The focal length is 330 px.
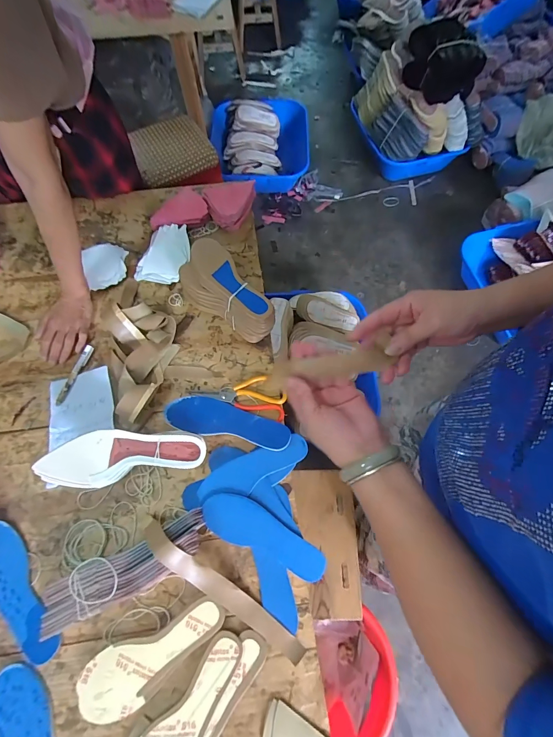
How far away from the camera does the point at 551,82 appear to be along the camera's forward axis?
71.53 inches

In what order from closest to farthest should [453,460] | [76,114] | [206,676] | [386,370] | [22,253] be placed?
[453,460] < [386,370] < [206,676] < [76,114] < [22,253]

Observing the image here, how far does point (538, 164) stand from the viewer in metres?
1.71

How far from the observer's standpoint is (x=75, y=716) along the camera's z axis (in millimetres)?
487

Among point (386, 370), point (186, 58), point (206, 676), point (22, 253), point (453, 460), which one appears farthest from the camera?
point (186, 58)

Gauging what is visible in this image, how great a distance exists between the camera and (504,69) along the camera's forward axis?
1824 mm

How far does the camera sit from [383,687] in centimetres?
80.9

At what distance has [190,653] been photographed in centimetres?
50.3

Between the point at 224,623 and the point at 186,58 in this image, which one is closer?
the point at 224,623

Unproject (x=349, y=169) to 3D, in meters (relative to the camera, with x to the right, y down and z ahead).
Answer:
(0.435, -1.183, 1.936)

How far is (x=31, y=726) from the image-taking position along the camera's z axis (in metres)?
0.48

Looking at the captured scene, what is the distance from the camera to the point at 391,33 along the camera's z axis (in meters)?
1.84

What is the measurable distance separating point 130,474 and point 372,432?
0.47 m

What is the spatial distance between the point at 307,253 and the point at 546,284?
146.9 centimetres

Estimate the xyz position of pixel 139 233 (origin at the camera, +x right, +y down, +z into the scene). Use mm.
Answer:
(-342, -335, 809)

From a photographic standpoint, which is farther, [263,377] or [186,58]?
[186,58]

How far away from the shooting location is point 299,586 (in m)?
0.55

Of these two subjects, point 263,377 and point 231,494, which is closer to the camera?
point 231,494

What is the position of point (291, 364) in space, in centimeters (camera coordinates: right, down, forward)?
(1.7, -0.4, 38.1)

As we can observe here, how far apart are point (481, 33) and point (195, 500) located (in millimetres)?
2667

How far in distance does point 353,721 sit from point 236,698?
0.57 meters

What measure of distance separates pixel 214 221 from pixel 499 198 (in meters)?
1.74

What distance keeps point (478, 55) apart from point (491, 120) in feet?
1.29
